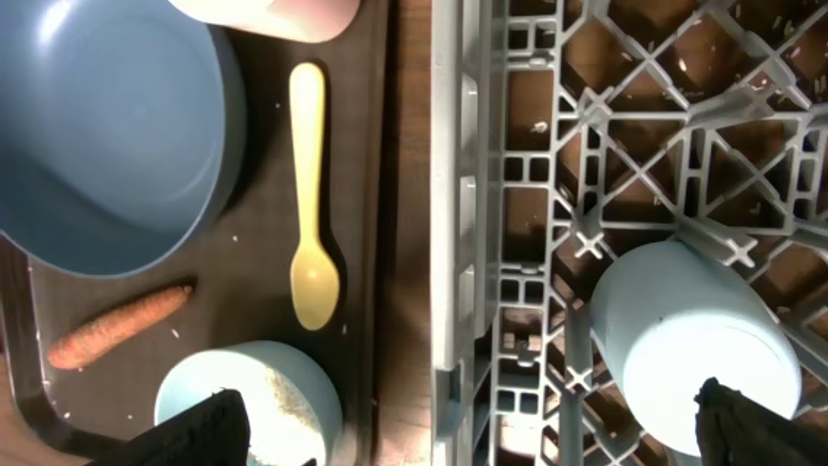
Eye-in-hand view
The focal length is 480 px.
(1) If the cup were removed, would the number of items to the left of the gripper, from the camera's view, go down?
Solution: No.
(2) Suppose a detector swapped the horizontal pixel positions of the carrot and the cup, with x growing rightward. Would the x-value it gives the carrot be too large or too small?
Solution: Too large.
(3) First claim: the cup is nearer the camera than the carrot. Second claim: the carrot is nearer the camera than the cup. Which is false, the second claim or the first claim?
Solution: The second claim.
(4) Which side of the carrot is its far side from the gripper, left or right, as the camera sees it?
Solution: Left.
